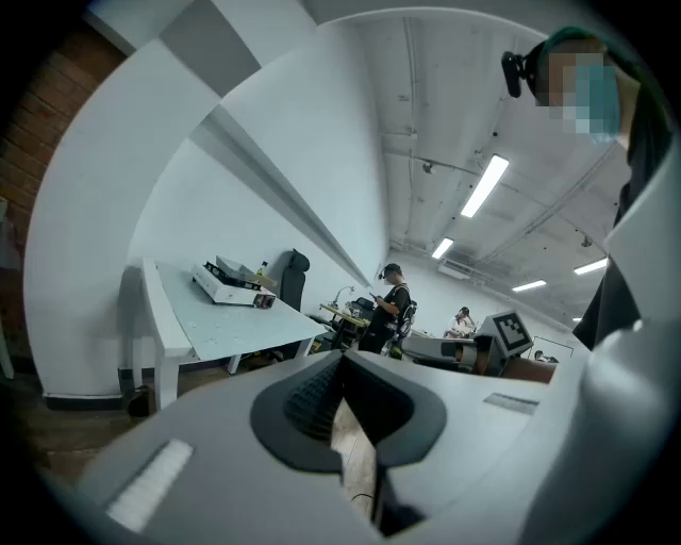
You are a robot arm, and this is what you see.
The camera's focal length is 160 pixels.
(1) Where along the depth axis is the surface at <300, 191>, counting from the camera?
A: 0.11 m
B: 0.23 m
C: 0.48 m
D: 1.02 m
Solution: D: 1.02 m
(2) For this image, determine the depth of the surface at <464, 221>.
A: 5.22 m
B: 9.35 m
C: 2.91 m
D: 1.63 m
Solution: C: 2.91 m
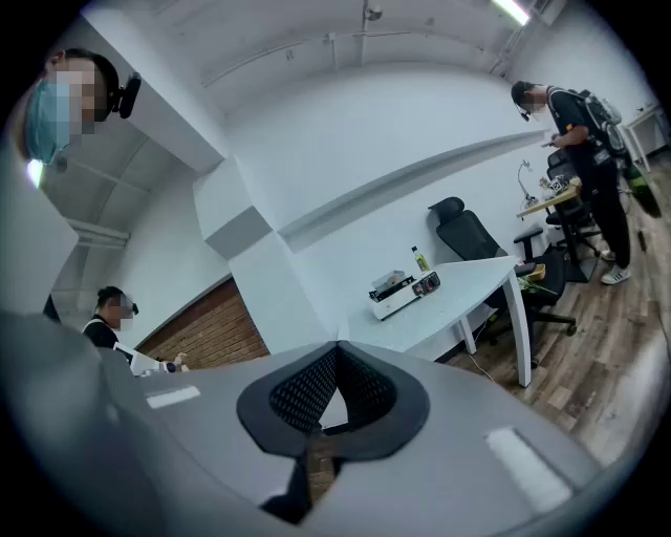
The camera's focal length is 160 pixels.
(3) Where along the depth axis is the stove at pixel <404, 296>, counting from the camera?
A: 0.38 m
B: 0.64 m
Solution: B: 0.64 m
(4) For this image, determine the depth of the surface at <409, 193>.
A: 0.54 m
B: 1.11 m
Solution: B: 1.11 m
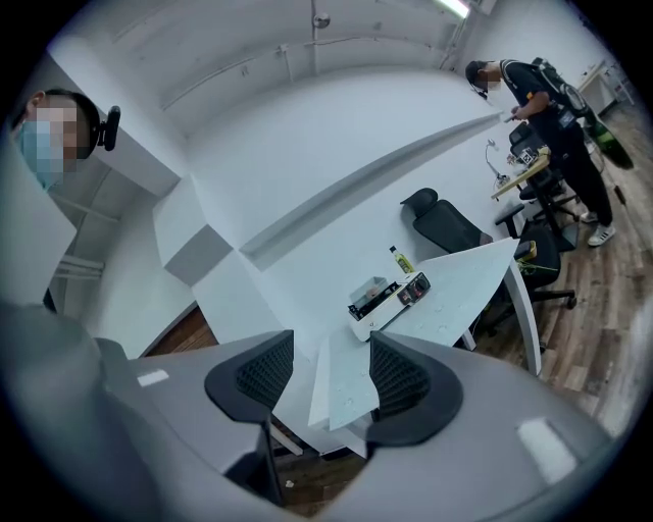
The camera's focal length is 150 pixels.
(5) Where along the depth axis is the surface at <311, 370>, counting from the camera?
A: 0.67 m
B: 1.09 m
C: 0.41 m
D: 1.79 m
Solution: A: 0.67 m
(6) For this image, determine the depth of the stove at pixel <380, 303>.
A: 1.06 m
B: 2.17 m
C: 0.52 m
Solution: C: 0.52 m
